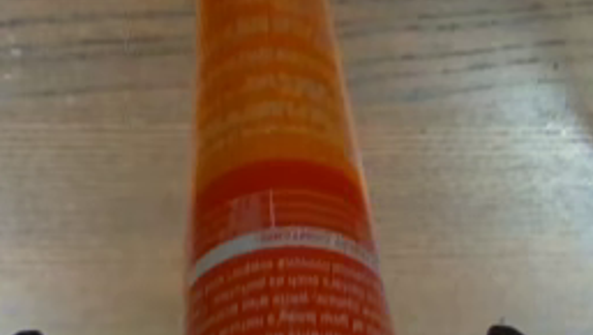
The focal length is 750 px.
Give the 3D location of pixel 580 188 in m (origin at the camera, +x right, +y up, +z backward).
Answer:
(0.081, -0.006, -0.218)

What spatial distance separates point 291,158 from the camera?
0.10 meters

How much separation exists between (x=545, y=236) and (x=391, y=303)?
0.176 feet

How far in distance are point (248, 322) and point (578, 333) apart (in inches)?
8.52

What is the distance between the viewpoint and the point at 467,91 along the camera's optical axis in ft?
0.63

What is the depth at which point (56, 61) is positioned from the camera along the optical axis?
0.18 meters

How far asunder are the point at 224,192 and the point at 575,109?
0.13 m

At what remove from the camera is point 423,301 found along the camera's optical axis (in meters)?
0.25

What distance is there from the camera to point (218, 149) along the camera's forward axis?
0.343ft

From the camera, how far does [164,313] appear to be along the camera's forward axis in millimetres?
246

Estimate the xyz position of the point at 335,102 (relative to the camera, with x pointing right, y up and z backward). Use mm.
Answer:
(6, 10, -116)

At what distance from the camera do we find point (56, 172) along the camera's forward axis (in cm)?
20.3

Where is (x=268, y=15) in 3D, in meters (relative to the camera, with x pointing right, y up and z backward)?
(-0.005, 0.026, -0.126)

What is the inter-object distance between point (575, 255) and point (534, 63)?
0.08 metres

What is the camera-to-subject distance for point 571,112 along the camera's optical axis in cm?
19.9

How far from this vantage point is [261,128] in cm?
10.4

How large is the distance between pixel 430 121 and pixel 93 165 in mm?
91

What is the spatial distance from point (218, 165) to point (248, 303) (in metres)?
0.03
